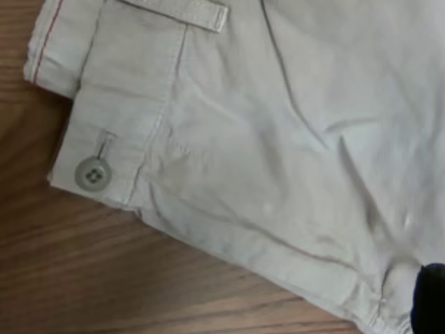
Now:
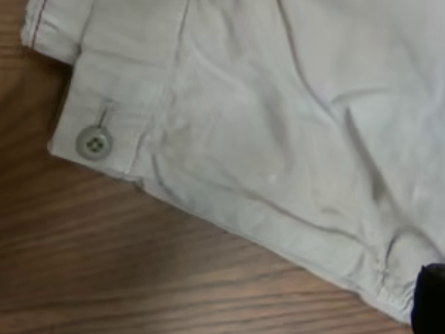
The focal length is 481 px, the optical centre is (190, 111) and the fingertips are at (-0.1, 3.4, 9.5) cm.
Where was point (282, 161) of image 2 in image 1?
[277, 190]
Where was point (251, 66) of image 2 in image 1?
[245, 99]
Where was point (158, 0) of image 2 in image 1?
[155, 36]
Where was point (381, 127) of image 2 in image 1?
[373, 155]
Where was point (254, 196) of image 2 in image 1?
[250, 226]
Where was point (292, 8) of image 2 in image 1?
[284, 42]
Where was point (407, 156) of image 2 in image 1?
[399, 184]
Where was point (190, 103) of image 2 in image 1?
[187, 135]
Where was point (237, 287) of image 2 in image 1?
[237, 317]
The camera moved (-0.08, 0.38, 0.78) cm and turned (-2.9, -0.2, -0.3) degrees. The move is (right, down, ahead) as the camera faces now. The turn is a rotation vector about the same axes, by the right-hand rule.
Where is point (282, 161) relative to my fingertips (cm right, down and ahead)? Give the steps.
Match in image 1: (277, 190)
Lens distortion: small
Corrected for the turn = (277, 190) rotated by (2.9, 0.2, 0.3) degrees = (278, 166)
Shift in y = 166 - 161 = 5 px, too small to triangulate
Depth ≈ 26.1 cm
Right of the camera = (x - centre x) * depth / focal length = (282 - 190) * 26.1 / 481 = 5.0 cm
Down from the camera = (y - centre y) * depth / focal length = (161 - 111) * 26.1 / 481 = 2.7 cm
Offset = (right, down, depth) - fingertips = (5.0, 2.7, 26.1) - (-0.1, 3.4, 9.5) = (5.1, -0.7, 16.6) cm
Between the fingers? no
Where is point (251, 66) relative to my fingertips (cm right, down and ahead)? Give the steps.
Match in image 1: (245, 99)
Lens distortion: small
Corrected for the turn = (245, 99) rotated by (2.9, 0.2, 0.3) degrees = (247, 75)
Shift in y = 75 - 66 = 9 px, too small to triangulate
Depth ≈ 25.8 cm
Right of the camera = (x - centre x) * depth / focal length = (251 - 190) * 25.8 / 481 = 3.3 cm
Down from the camera = (y - centre y) * depth / focal length = (66 - 111) * 25.8 / 481 = -2.4 cm
Offset = (right, down, depth) - fingertips = (3.3, -2.4, 25.8) - (-0.1, 3.4, 9.5) = (3.4, -5.8, 16.3) cm
Between the fingers? no
